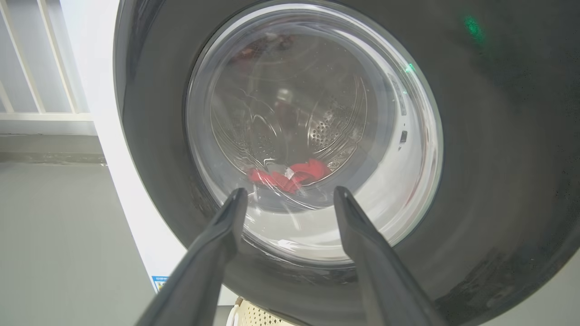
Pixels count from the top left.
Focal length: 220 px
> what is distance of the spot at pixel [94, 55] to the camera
Around 26.7 centimetres
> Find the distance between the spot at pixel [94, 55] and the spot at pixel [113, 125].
Around 9.2 centimetres
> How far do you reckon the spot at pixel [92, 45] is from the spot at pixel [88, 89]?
Around 5.7 centimetres
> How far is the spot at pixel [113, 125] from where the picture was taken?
Around 30.4 centimetres
